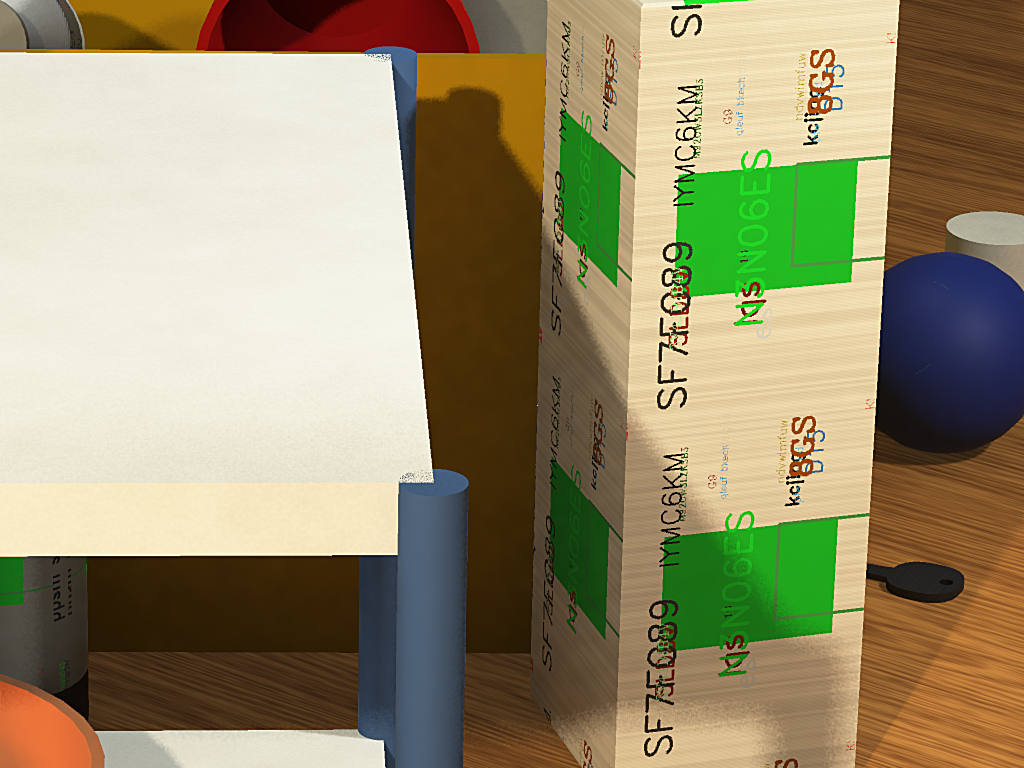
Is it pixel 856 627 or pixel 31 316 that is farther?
pixel 856 627

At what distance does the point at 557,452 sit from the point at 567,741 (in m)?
0.077

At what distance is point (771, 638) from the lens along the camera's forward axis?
3.432 ft

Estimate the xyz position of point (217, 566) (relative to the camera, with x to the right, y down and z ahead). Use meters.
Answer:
(-0.080, 0.049, 1.125)

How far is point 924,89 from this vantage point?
5.326 ft

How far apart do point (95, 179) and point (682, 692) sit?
0.751 feet

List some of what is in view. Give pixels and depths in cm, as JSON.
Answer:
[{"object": "key", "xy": [919, 581], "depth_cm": 118.1}]

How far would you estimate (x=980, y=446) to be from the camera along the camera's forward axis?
1269 mm

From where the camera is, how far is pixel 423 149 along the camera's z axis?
3.553 feet

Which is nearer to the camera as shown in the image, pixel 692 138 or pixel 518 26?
pixel 692 138

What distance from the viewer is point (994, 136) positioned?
157.0 centimetres

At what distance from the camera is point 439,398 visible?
1109 mm

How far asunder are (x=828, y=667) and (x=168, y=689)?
182 mm

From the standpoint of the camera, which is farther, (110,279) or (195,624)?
(195,624)

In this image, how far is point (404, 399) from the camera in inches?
31.04

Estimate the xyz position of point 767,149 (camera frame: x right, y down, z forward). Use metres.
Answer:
(0.061, -0.056, 0.996)

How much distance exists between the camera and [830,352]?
102.1 centimetres

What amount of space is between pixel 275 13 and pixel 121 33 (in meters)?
0.254
